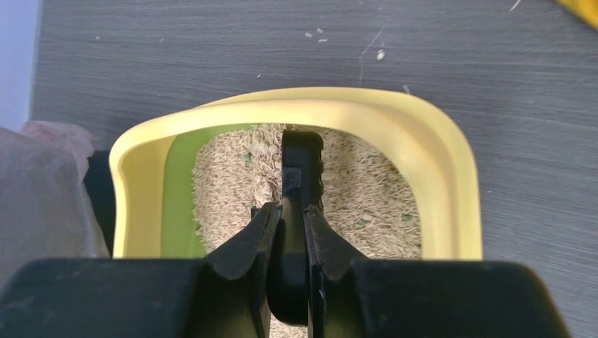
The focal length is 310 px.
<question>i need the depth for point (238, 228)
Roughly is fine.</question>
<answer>33cm</answer>
